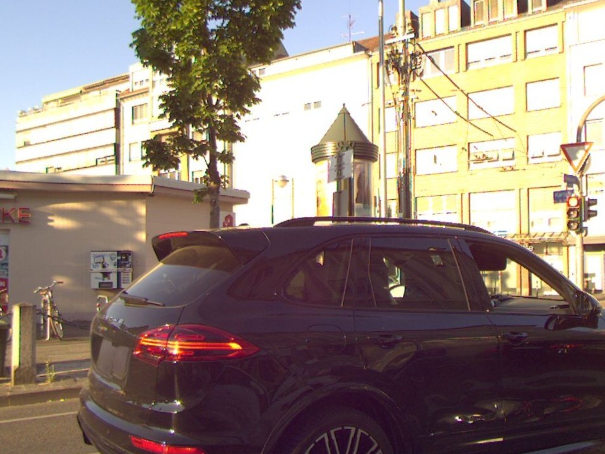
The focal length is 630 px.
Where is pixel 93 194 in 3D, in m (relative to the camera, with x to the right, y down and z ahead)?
(-5.99, -0.88, 18.24)

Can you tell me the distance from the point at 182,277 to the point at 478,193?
3926 cm

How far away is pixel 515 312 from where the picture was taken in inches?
162

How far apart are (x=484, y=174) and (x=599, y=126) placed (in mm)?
7126

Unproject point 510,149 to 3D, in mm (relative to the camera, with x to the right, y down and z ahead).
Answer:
(12949, -4581, 39372)

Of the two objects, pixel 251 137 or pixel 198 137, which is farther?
pixel 251 137

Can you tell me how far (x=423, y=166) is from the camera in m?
42.9

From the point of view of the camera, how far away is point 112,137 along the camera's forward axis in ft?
200

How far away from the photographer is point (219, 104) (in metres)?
10.4

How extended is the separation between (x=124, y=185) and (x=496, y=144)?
28287 mm

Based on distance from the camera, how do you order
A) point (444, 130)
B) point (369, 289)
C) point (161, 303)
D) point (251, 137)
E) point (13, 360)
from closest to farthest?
point (161, 303)
point (369, 289)
point (13, 360)
point (444, 130)
point (251, 137)

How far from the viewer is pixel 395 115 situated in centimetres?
1828

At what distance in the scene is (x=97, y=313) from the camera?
351 cm

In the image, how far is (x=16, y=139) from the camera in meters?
70.1

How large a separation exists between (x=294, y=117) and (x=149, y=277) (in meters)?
46.4

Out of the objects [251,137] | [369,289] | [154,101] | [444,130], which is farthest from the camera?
[251,137]

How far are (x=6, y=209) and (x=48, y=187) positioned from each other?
123cm

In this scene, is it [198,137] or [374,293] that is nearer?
[374,293]

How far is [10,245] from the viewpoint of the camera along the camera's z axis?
57.3 feet

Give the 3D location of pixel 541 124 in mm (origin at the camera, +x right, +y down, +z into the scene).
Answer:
(14483, -5960, 38403)

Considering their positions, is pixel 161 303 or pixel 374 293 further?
pixel 374 293

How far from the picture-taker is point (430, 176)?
42.4 meters

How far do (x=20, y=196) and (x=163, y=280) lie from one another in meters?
16.0
